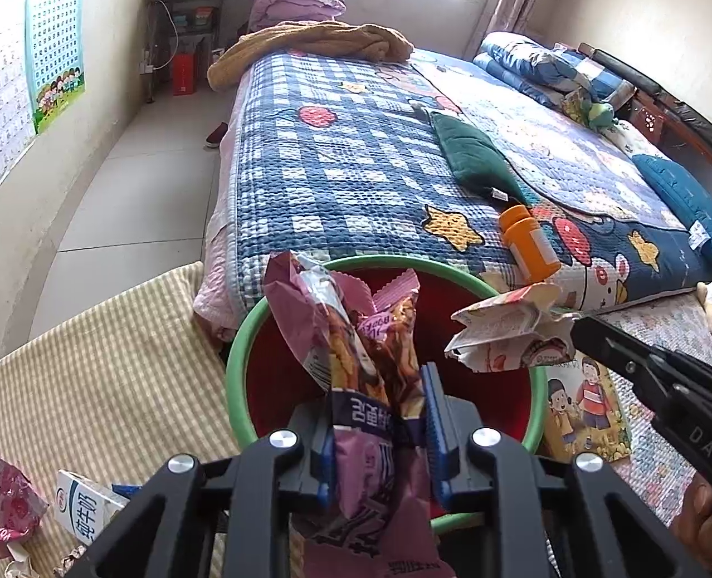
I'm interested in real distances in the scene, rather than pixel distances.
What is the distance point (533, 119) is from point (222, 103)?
165.9 centimetres

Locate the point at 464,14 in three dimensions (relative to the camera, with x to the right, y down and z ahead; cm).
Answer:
(78.6, -216.0, 194.1)

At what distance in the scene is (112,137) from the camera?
1259 mm

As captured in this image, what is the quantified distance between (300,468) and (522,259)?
46.2 cm

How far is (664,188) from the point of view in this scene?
0.95 m

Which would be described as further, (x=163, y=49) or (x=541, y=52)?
(x=163, y=49)

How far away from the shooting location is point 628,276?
1.918 feet

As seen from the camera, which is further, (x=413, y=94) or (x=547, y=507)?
(x=413, y=94)

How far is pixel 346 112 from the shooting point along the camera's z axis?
0.67 m

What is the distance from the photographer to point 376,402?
96 millimetres

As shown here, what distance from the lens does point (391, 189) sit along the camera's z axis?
1.583 ft

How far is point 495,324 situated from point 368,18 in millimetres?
2630

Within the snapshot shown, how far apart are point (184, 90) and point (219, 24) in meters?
0.54

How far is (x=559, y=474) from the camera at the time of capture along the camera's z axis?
66 millimetres

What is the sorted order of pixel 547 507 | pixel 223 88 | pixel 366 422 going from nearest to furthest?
pixel 547 507
pixel 366 422
pixel 223 88

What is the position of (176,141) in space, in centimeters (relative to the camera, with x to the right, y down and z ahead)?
(-87.5, -70.0, 137.7)

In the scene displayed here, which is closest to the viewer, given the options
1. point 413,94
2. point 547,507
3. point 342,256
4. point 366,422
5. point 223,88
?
point 547,507

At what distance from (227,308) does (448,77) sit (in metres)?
1.30

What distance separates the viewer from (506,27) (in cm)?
187.9

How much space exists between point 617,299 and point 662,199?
938 millimetres

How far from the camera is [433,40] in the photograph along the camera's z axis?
2135 millimetres

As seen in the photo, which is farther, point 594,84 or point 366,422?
point 594,84

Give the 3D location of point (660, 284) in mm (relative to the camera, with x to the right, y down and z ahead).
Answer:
(786, -12, 630)
